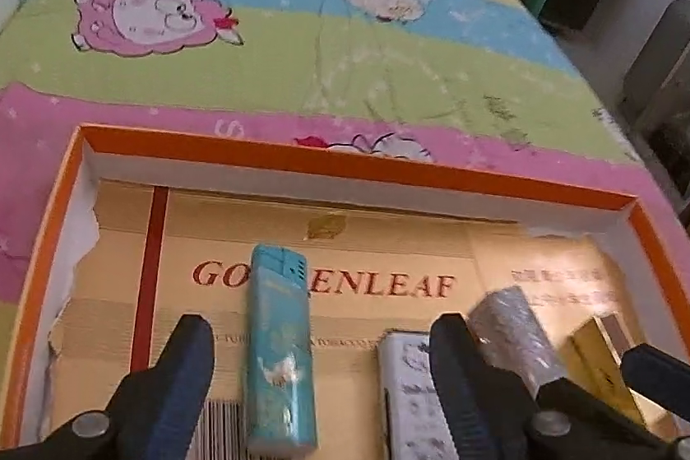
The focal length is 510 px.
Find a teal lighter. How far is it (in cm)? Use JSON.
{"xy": [278, 383], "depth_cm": 15.3}
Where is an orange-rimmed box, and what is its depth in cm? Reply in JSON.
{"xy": [150, 227], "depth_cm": 20.0}
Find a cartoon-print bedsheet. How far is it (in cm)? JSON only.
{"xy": [168, 19], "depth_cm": 32.0}
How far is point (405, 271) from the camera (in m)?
0.22
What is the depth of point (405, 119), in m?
0.30
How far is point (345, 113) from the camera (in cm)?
29.2
